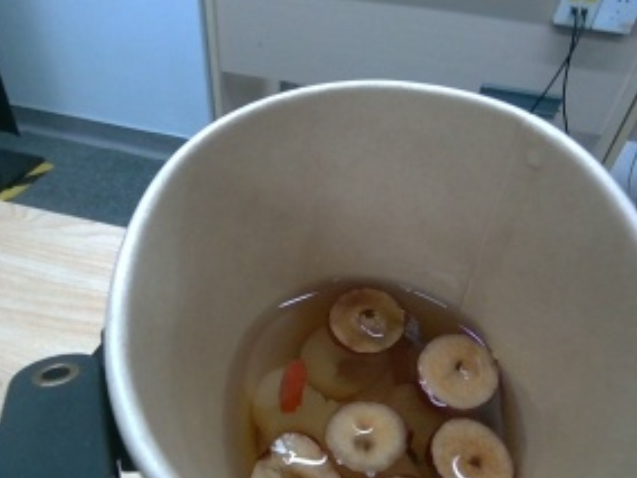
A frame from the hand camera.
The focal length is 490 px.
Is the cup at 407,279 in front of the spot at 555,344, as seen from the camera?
no

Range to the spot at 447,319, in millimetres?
147 millimetres

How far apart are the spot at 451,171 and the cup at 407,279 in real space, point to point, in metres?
0.048 metres

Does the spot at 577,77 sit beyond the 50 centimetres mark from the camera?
yes

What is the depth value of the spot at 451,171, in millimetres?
117 millimetres

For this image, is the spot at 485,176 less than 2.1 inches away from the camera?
no

